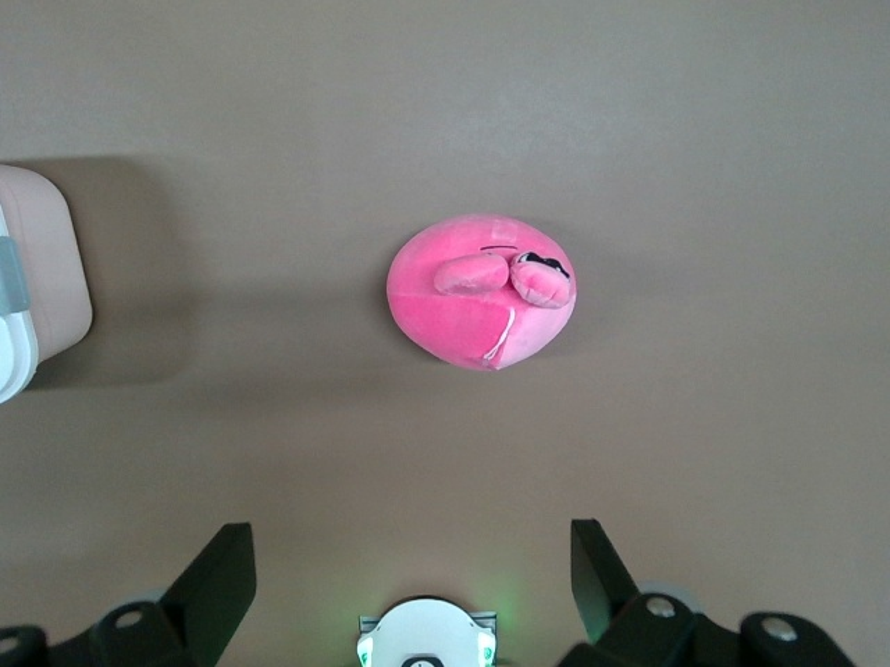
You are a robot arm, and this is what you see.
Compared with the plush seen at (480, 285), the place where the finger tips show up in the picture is lower.
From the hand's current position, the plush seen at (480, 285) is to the right.
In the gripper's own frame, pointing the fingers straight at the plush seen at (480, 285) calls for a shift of 4 centimetres right and 7 centimetres up.
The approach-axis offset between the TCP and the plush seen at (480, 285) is 27 centimetres.
